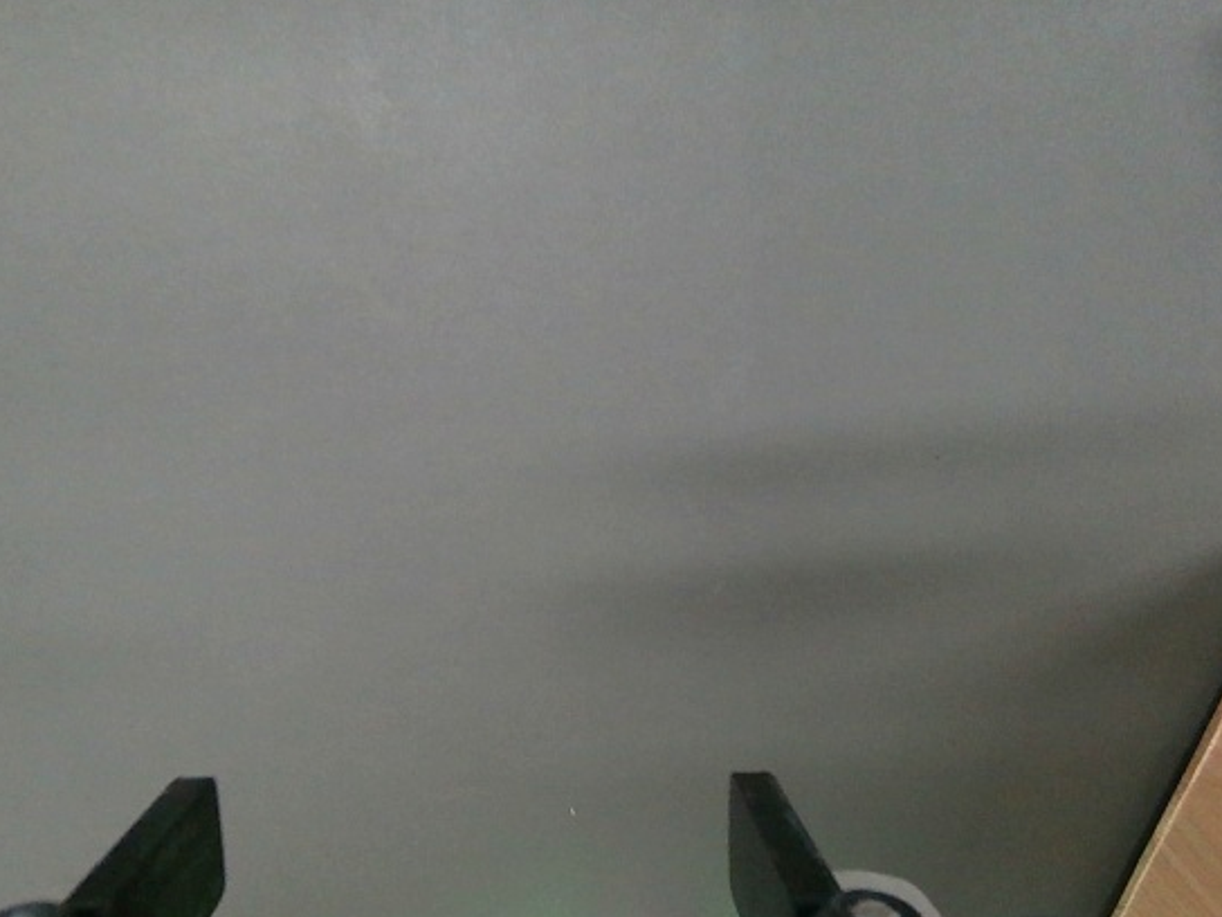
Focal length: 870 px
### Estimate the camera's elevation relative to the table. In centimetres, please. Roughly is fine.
53

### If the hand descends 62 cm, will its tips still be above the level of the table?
no

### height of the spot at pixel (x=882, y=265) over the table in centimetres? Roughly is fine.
0

